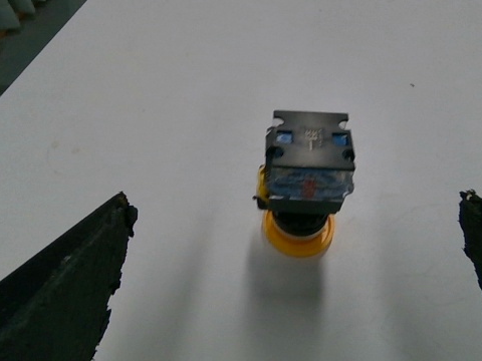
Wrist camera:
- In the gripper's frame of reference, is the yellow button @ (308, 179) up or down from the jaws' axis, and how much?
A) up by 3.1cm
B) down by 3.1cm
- B
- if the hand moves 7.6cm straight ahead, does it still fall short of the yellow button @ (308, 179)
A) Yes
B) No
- B
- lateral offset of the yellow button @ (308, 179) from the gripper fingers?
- Right by 1.1cm
